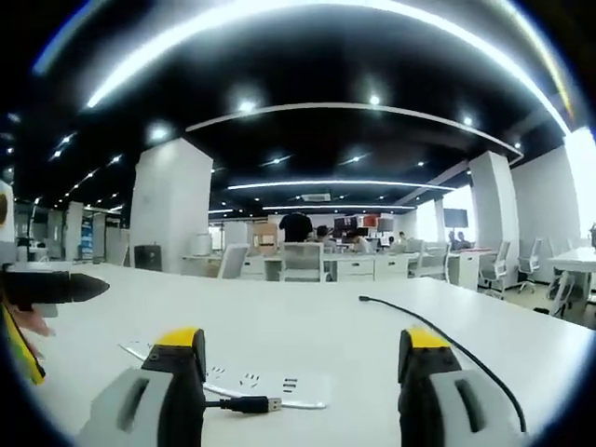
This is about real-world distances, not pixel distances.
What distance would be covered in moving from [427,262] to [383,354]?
222.1 centimetres

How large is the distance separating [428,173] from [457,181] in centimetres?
121.6

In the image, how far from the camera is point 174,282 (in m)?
0.680

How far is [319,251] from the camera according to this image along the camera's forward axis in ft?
6.547

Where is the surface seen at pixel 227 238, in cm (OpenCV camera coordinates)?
(-84.6, 3.0, 219.2)

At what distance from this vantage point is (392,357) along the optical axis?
0.677 ft

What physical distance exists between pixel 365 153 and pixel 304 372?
14.482 ft

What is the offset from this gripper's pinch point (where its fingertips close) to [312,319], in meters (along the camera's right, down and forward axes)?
(0.014, 0.115, 0.248)

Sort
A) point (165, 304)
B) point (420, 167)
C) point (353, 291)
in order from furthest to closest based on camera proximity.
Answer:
point (420, 167) > point (353, 291) > point (165, 304)

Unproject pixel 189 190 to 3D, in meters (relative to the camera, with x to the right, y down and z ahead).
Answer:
(-1.690, -0.701, 2.610)

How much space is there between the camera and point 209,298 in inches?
19.90

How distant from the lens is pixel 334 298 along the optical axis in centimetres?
53.5

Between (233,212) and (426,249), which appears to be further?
(233,212)

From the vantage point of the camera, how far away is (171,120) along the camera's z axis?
93.44 inches

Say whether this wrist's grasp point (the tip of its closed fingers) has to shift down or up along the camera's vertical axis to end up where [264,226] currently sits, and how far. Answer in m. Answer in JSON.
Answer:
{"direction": "up", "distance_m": 0.203}

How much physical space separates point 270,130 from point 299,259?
2.479 m

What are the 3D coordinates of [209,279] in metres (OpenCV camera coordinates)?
(-0.401, 0.194, 0.796)

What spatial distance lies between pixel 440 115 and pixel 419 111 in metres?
0.430

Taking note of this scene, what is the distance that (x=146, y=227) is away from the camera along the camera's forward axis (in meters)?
2.235

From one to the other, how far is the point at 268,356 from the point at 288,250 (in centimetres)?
180.4

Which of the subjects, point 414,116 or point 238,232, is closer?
point 238,232

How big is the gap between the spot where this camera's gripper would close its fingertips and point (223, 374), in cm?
15.2

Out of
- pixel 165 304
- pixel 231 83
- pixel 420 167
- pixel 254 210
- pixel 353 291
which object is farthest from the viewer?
pixel 254 210

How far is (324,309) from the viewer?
1.440 ft

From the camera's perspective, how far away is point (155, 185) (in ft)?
7.422

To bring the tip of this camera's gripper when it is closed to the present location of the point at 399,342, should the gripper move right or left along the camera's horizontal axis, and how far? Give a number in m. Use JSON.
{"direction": "right", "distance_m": 0.141}
